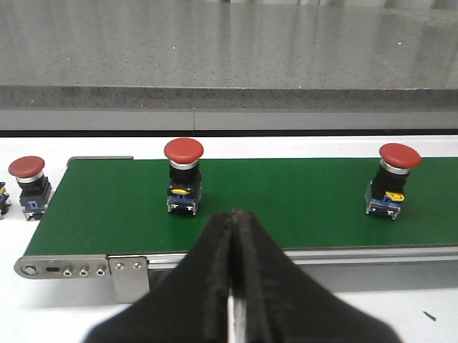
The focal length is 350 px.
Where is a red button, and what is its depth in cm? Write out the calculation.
Location: (182, 150)
Edges: (164, 151), (203, 151)
Apparent span = 203 - 164 = 39 px
True span ≈ 3.7 cm
Depth = focal length · true span / apparent span = 350 · 3.7 / 39 = 33.2 cm
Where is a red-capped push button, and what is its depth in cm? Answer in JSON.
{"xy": [26, 167], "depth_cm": 40.7}
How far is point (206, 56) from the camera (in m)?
0.677
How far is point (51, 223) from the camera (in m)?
0.346
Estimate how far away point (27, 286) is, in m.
0.365
